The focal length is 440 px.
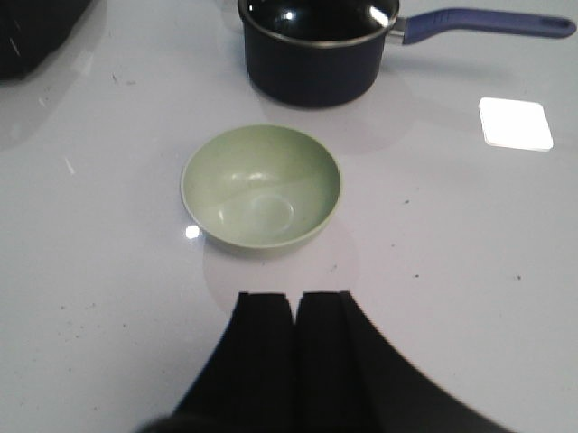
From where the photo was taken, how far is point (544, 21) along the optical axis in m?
0.448

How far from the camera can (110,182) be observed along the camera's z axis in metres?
0.438

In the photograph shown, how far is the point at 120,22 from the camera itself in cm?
60.0

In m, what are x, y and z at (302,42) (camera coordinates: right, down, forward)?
(0.017, -0.161, 0.439)

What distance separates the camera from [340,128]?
1.627ft

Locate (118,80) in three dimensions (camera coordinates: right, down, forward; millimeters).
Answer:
(-197, -148, 529)

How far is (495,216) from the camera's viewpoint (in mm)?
428

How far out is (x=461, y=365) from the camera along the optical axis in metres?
0.343

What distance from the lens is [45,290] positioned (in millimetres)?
368

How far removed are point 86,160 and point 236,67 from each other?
213mm

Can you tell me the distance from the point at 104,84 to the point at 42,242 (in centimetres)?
21.8

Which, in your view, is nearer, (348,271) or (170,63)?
(348,271)

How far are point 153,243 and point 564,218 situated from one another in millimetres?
387

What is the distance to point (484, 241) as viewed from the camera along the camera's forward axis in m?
0.411

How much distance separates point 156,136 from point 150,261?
0.502 feet

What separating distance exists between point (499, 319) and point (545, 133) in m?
0.247

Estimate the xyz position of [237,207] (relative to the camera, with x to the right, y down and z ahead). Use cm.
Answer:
(-4.6, 0.1, 42.9)

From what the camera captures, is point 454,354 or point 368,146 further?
point 368,146

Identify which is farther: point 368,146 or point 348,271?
point 368,146

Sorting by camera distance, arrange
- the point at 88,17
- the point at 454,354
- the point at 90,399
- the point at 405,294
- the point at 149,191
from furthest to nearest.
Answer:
the point at 88,17, the point at 149,191, the point at 405,294, the point at 454,354, the point at 90,399

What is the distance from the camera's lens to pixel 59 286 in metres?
0.371

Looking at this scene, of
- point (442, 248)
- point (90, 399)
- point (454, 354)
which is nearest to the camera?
point (90, 399)

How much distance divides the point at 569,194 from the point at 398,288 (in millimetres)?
214
